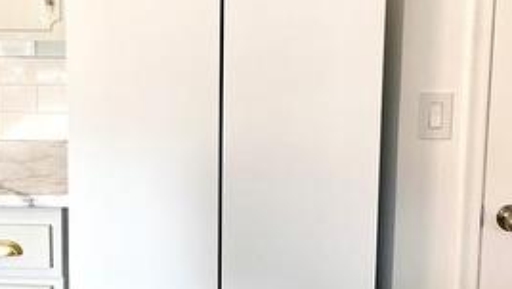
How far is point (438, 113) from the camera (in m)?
1.706
